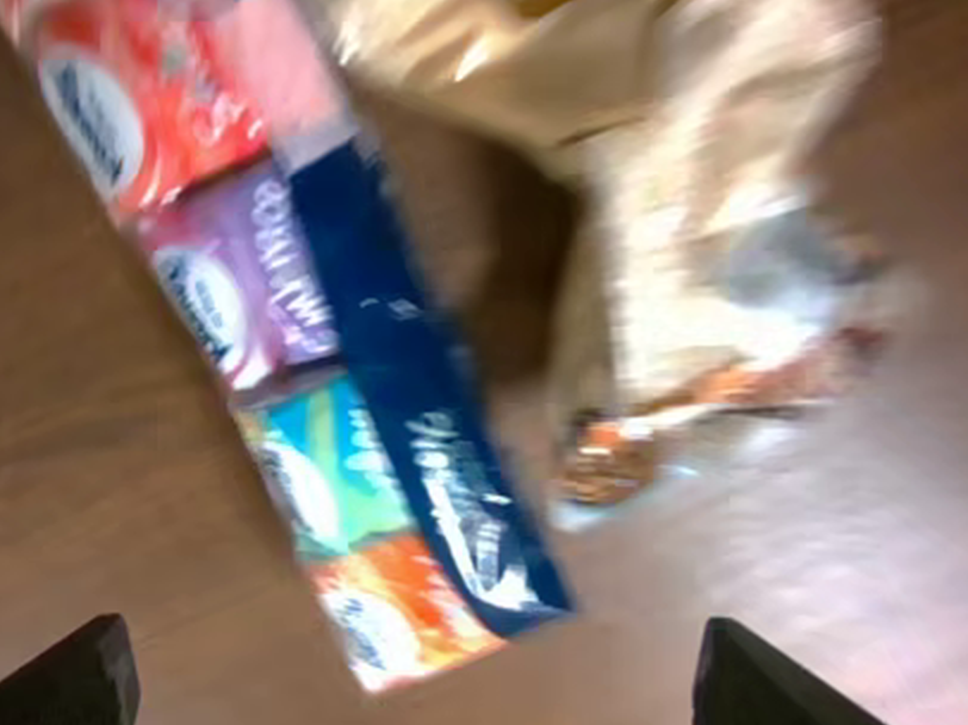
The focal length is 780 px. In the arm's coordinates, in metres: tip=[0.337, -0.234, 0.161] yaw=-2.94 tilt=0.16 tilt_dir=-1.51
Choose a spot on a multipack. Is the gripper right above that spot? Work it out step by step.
Multipack: pixel (306, 399)
Going straight down, the gripper lands at: (409, 388)
Offset right in the picture ≈ -0.027 m
Offset up in the picture ≈ -0.004 m
Picture right, in the arm's axes = (cos(yaw), sin(yaw)) = (cos(-2.94), sin(-2.94)) = (-0.980, -0.200)
Picture up, in the arm's axes = (-sin(yaw), cos(yaw)) = (0.200, -0.980)
Move = offset right * picture right + offset up * picture up = -0.027 * (-0.980, -0.200) + (-0.004) * (0.200, -0.980) = (0.026, 0.009) m
Target = tip + move = (0.337, -0.234) + (0.026, 0.009) = (0.363, -0.225) m
Length of the move = sqrt(0.026^2 + 0.009^2) = 0.028 m
Lined up (within 0.02 m)? 0.028 >= 0.02, so no
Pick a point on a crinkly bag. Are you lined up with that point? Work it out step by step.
Crinkly bag: pixel (709, 208)
Going straight down, the gripper lands at: (409, 388)
Offset right in the picture ≈ 0.087 m
Offset up in the picture ≈ 0.046 m
Picture right, in the arm's axes = (cos(yaw), sin(yaw)) = (cos(-2.94), sin(-2.94)) = (-0.980, -0.200)
Picture up, in the arm's axes = (-sin(yaw), cos(yaw)) = (0.200, -0.980)
Move = offset right * picture right + offset up * picture up = 0.087 * (-0.980, -0.200) + 0.046 * (0.200, -0.980) = (-0.076, -0.062) m
Target = tip + move = (0.337, -0.234) + (-0.076, -0.062) = (0.261, -0.296) m
Length of the move = sqrt((-0.076)^2 + (-0.062)^2) = 0.098 m
Lined up (within 0.02 m)? 0.098 >= 0.02, so no
